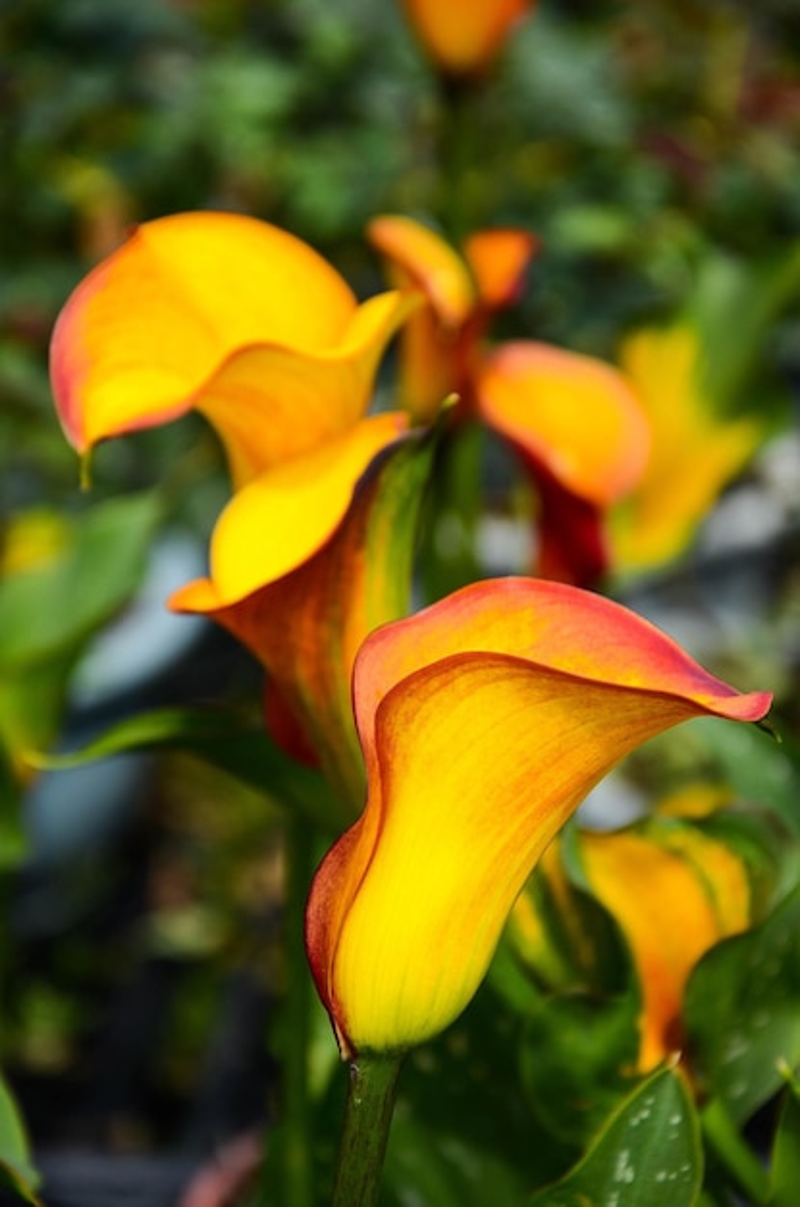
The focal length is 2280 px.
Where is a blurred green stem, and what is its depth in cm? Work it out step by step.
Location: (455, 157)
Edge pixels: (455, 245), (457, 80)
Apparent size = sqrt((457 - 455)**2 + (245 - 80)**2) = 165 px
True size ~ 4.7 cm
Depth = focal length * true size / apparent size = 2280 * 4.7 / 165 = 64.9 cm
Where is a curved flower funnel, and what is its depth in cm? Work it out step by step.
Location: (477, 783)
Edge pixels: (330, 1015), (600, 598)
Apparent size = sqrt((600 - 330)**2 + (1015 - 598)**2) = 497 px
True size ~ 8.3 cm
Depth = focal length * true size / apparent size = 2280 * 8.3 / 497 = 38.1 cm
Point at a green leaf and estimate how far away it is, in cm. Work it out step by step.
Location: (216, 751)
Edge pixels: (31, 758), (336, 801)
Apparent size = sqrt((336 - 31)**2 + (801 - 758)**2) = 308 px
True size ~ 6.5 cm
Depth = focal length * true size / apparent size = 2280 * 6.5 / 308 = 48.1 cm
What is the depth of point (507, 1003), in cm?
49.1
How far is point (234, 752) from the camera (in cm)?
48.1
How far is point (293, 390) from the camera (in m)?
0.436
